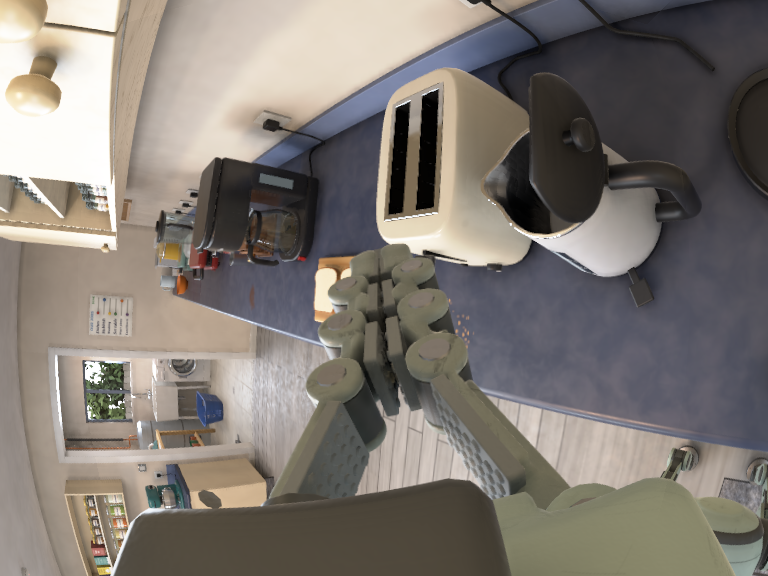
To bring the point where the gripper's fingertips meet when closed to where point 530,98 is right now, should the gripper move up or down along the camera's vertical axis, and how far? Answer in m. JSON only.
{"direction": "up", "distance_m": 0.137}

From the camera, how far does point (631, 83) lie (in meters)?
0.425

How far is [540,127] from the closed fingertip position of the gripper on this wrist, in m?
0.174

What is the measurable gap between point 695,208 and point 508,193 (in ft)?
0.687

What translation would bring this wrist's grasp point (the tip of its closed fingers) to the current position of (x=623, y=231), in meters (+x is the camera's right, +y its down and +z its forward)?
(0.244, -0.059, 0.194)

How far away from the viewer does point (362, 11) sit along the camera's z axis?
1.740 ft

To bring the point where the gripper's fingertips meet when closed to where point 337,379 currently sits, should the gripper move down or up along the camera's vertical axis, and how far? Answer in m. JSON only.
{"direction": "down", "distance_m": 0.021}

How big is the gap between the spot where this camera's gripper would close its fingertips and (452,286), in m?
0.545

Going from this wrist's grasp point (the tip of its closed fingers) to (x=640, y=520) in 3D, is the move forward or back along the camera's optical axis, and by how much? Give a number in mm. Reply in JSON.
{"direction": "back", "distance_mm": 119}

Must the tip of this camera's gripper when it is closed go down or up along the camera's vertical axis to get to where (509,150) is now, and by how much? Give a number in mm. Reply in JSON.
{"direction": "up", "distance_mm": 144}

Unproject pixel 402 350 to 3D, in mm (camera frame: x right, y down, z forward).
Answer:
(5, 16, 96)

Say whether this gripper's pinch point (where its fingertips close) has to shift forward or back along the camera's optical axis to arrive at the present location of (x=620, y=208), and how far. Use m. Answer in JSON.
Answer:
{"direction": "forward", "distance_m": 0.172}

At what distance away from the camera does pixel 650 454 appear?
105.3 centimetres

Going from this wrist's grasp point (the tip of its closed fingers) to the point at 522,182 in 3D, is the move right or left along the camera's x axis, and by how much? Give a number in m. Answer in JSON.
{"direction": "right", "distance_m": 0.160}

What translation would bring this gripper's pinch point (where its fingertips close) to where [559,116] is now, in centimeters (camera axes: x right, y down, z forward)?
(12.4, -12.3, 9.1)

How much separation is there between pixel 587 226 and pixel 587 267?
0.395 feet

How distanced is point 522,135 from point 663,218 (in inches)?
7.77

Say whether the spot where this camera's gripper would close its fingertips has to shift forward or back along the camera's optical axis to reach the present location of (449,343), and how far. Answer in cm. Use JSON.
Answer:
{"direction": "back", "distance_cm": 5.9}

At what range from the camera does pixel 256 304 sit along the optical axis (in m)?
1.423

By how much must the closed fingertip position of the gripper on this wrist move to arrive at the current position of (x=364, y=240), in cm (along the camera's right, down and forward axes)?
(-4.7, -11.1, 75.0)
